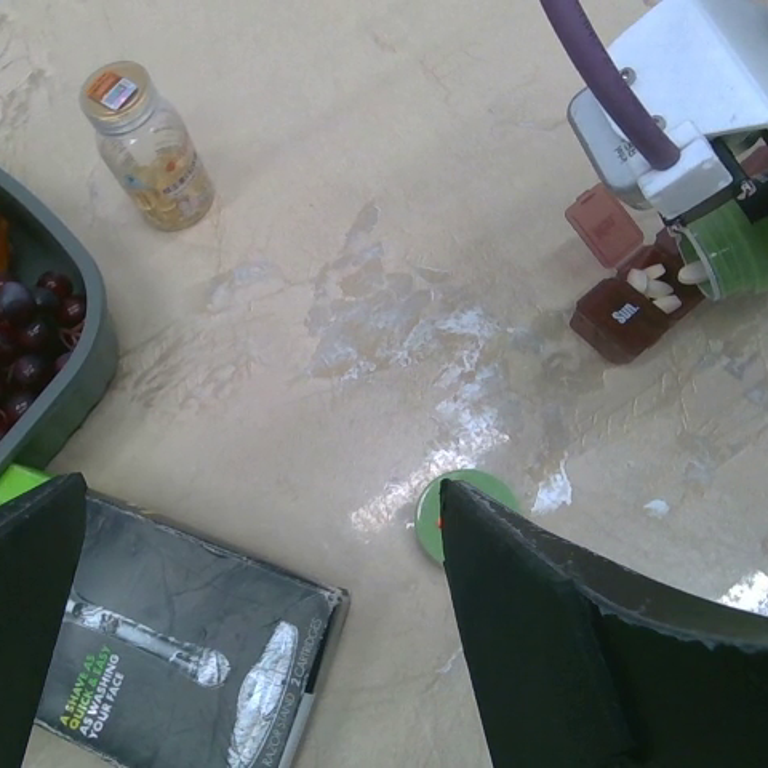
What's the biggest dimension of the bottle at pixel <144, 143>?
10.0 centimeters
Estimate the camera's range to the dark grey tray.
32.5 centimeters
Would you mind estimating how wide the bottle at pixel <144, 143> is?
4.9 centimeters
The black booklet is how far from the camera?
26.4 centimeters
Distance from the dark grey tray at pixel <77, 388> to the bottle at pixel <144, 143>?
13.7 centimeters
